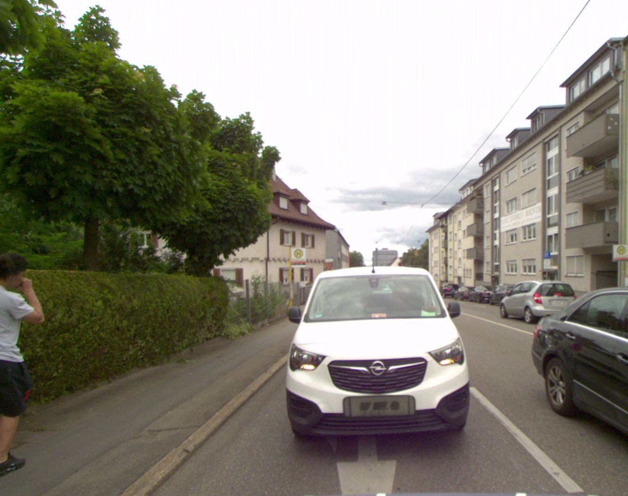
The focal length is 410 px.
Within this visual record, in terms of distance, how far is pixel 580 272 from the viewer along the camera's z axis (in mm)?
23178

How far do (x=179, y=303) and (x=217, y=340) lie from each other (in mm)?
2671

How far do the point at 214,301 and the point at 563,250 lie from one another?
24.1 meters

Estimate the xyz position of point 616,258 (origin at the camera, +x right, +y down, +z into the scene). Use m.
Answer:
(14.54, 0.47, 17.78)

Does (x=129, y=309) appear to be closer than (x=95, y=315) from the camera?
No

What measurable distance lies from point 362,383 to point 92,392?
441 cm

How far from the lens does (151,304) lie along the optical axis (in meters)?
7.40

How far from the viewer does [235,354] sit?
968cm

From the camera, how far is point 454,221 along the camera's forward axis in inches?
2353

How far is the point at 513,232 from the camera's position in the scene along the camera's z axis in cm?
3531

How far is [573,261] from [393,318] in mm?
24279

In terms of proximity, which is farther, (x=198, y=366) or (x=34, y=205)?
(x=198, y=366)

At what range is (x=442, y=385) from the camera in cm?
345

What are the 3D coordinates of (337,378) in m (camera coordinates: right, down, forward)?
(0.22, 1.11, 3.44)

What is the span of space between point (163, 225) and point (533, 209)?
1214 inches

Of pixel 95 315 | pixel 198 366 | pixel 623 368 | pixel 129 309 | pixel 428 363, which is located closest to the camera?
pixel 623 368

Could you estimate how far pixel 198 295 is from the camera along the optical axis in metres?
9.55

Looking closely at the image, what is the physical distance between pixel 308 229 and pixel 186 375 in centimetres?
2816

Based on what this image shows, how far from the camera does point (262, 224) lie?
1146 centimetres

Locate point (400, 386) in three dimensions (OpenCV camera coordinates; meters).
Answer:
(0.71, 1.13, 3.21)

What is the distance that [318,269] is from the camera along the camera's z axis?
37078mm

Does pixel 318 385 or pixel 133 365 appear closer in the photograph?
pixel 318 385

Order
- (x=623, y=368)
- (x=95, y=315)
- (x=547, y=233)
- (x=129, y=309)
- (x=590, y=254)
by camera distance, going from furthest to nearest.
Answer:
(x=547, y=233) > (x=590, y=254) > (x=129, y=309) > (x=95, y=315) > (x=623, y=368)
